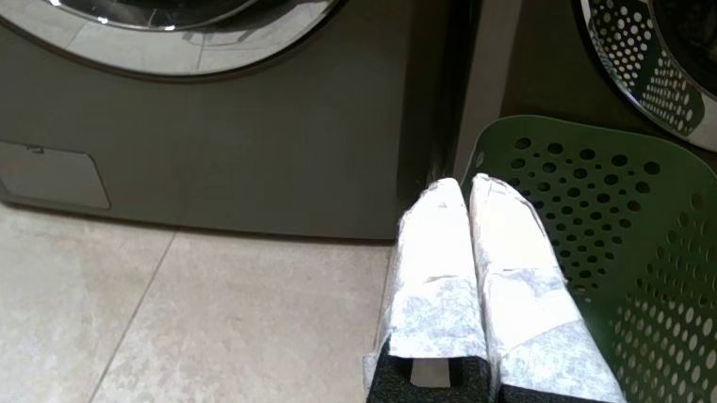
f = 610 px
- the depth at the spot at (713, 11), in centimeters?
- 57.6 centimeters from the camera.
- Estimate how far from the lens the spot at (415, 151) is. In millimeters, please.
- 817 millimeters or so.
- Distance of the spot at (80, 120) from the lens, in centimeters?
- The depth is 82.2 centimeters.
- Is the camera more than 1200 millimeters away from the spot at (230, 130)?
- no
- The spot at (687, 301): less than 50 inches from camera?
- yes
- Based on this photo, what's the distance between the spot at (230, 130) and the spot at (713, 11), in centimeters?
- Roughly 56.7 centimeters in a straight line.
